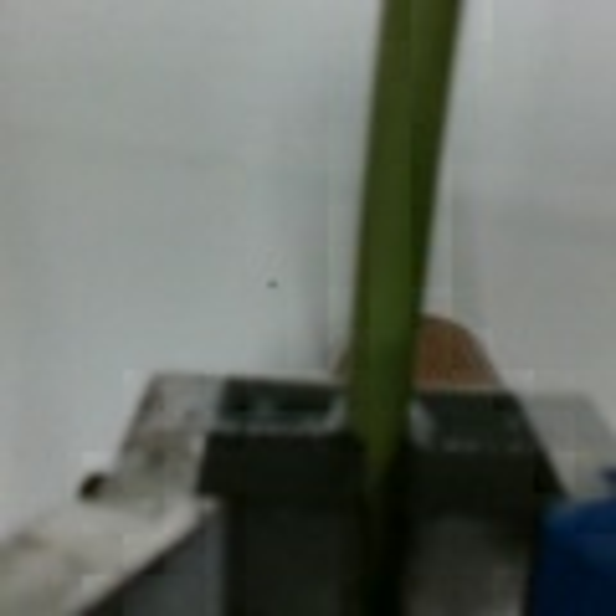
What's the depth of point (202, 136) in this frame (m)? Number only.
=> 0.374
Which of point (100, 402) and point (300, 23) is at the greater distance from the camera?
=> point (100, 402)
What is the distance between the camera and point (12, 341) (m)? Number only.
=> 0.408
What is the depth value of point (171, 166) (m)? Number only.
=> 0.378
